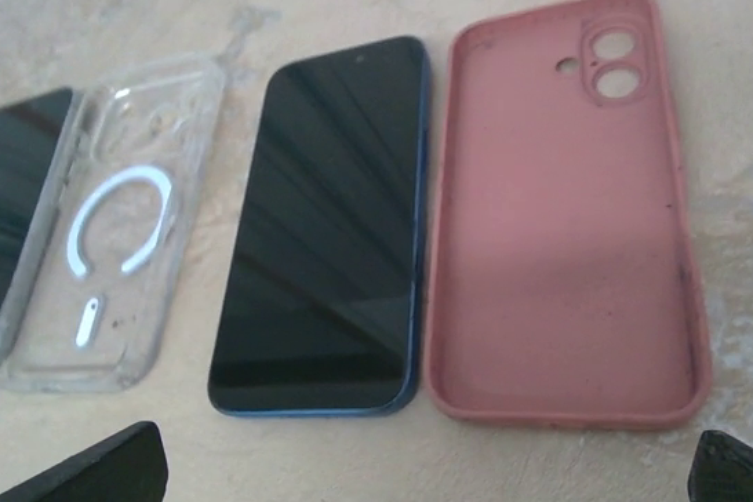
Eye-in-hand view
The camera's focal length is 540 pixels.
How far is the dark phone @ (320,316) from me, looking through this camera in cm?
17.6 cm
To pick up the pink phone case @ (566,309), how wide is it across in cm?
7.7 cm
